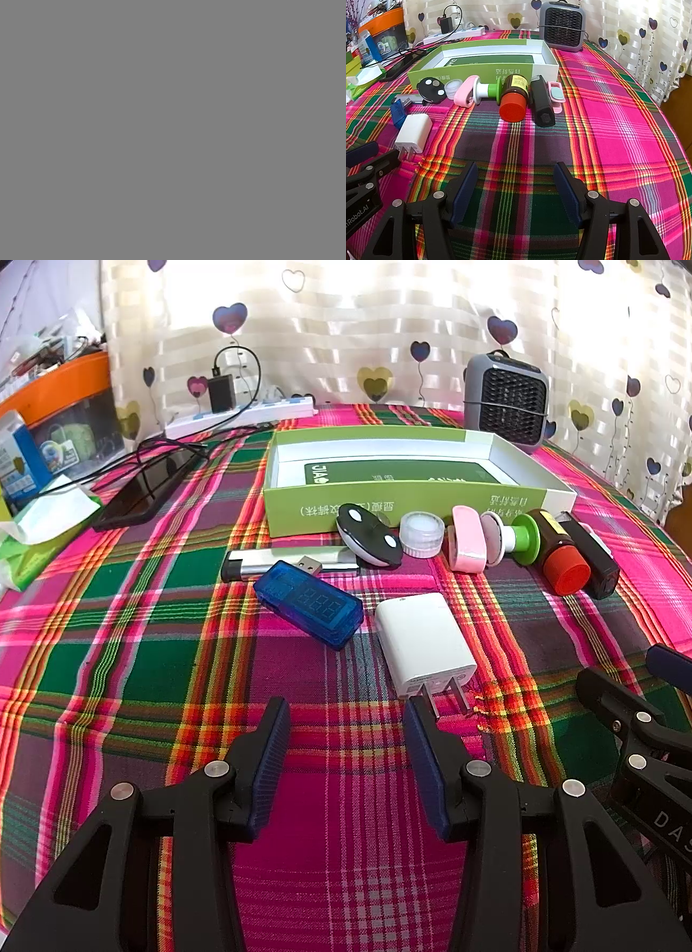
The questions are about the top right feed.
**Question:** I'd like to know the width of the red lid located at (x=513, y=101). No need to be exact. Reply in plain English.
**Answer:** The width of the red lid located at (x=513, y=101) is 1 inch.

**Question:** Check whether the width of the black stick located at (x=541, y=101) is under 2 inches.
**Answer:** Yes

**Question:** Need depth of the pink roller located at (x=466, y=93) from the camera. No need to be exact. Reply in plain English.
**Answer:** The pink roller located at (x=466, y=93) appears at a camera distance of 7 inches.

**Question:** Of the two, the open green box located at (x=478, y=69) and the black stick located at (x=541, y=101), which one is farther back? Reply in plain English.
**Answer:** Comparing the open green box located at (x=478, y=69) with the black stick located at (x=541, y=101), the object at greater depth is the open green box.

